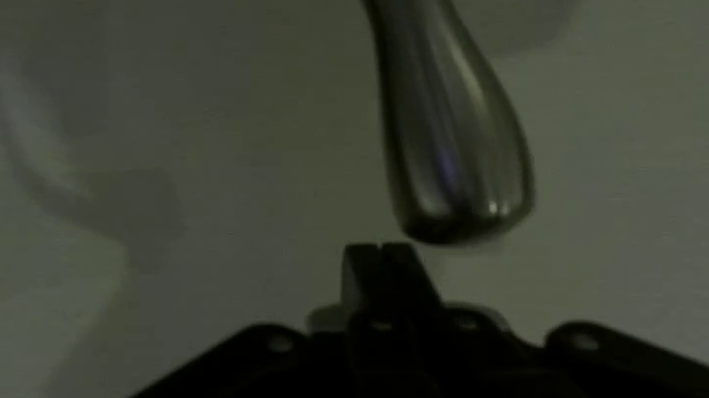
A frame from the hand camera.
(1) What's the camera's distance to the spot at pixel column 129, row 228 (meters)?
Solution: Around 0.238 meters
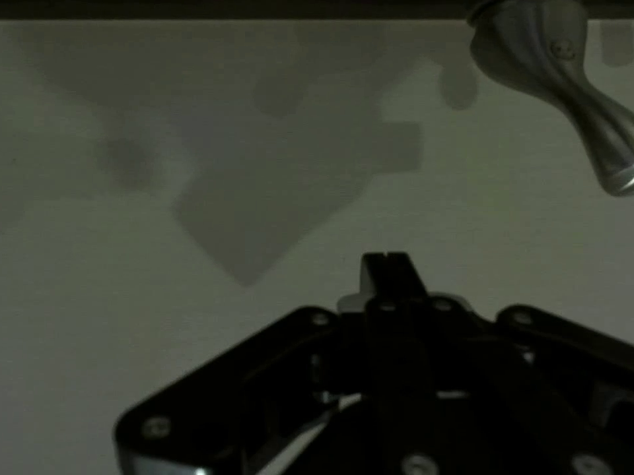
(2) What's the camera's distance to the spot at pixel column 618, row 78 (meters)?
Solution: Around 0.353 meters
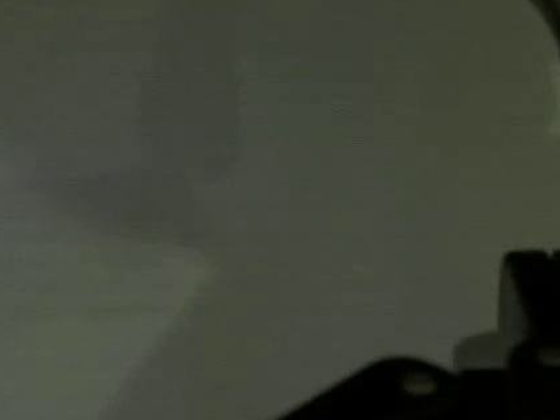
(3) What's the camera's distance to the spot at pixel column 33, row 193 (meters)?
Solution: Around 0.283 meters
